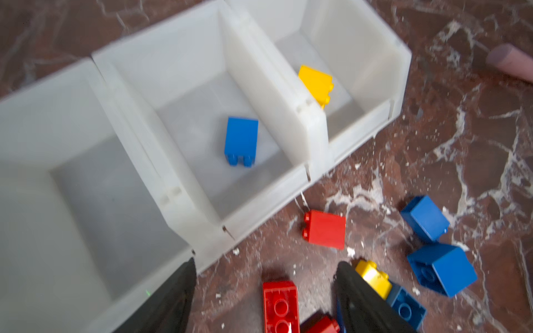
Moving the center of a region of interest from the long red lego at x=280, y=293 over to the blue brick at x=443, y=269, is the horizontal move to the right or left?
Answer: Right.
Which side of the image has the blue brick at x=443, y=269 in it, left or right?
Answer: Right.
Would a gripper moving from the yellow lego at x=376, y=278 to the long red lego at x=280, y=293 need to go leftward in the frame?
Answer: Yes.
